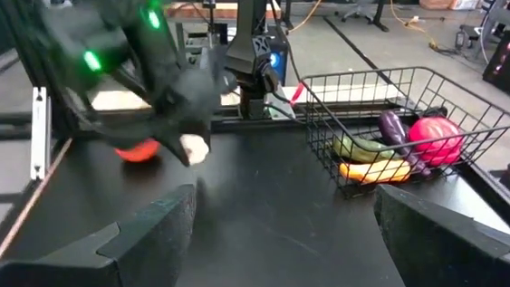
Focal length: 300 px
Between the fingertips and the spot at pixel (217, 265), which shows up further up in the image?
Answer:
The fingertips.
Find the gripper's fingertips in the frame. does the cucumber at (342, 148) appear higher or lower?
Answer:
Higher.
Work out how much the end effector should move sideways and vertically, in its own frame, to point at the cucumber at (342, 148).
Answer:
129 millimeters right / 127 millimeters down.
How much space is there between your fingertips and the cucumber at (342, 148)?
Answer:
444 millimeters.
